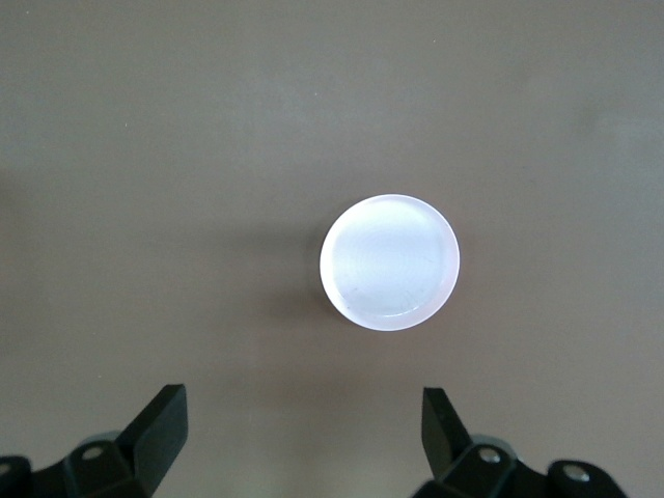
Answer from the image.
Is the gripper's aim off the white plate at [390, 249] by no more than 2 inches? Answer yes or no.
No
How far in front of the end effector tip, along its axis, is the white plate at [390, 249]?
It's 0.374 meters.
